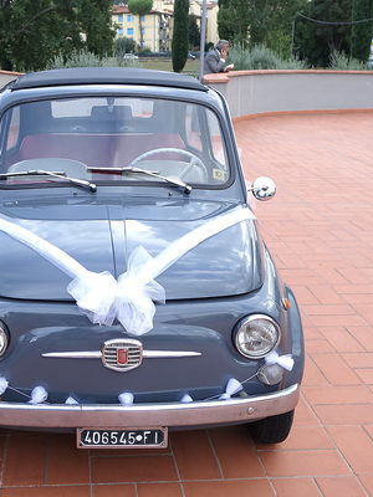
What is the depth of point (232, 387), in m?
1.944
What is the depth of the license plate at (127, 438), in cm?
198.5
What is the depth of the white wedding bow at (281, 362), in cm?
199.0
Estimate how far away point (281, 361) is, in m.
1.966
